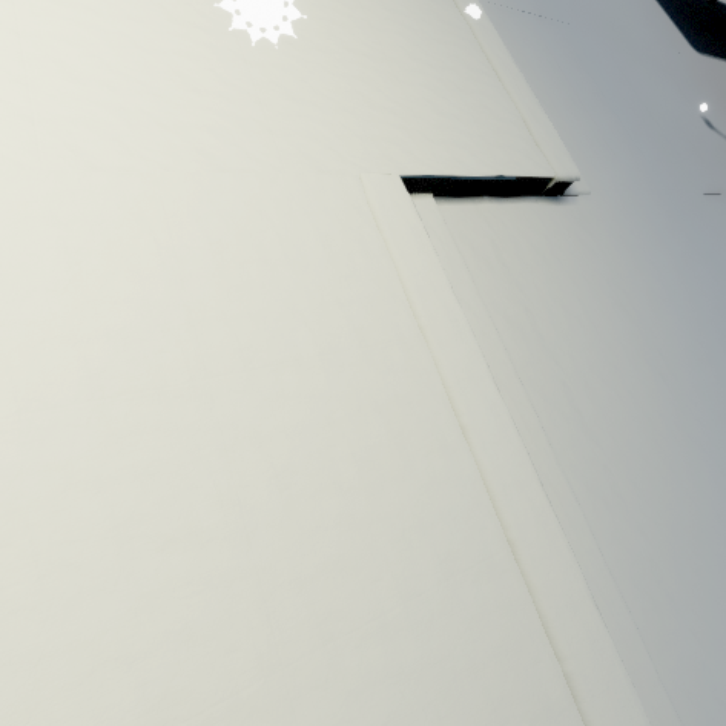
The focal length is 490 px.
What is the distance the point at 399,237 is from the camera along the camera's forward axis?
315 cm

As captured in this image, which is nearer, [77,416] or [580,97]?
[77,416]

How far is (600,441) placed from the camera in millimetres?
3464

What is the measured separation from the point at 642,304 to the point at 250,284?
11.7 feet

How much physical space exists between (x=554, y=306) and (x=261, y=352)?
249 centimetres

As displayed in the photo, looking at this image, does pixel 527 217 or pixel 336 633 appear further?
pixel 527 217

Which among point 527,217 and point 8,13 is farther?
point 527,217

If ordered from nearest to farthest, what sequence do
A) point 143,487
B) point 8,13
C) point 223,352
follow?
point 143,487 → point 223,352 → point 8,13

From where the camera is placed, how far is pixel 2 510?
1.97 m

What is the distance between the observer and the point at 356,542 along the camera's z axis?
7.64 ft

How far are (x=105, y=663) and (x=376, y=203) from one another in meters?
2.68

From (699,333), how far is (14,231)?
527cm

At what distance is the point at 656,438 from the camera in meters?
3.67

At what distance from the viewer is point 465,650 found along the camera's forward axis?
231 centimetres

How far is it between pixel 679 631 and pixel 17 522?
11.8 ft

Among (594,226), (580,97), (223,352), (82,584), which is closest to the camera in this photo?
(82,584)

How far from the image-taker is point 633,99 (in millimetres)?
6103

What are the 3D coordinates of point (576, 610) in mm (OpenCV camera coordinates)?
(1110, 1266, 2529)

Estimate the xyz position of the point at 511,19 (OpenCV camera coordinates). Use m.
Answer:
(1.87, -4.31, 5.73)

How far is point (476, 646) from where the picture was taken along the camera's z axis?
233 cm

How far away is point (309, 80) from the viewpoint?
137 inches

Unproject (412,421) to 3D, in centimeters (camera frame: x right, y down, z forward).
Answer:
(28, 31, 268)

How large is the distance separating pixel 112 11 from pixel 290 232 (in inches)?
72.6
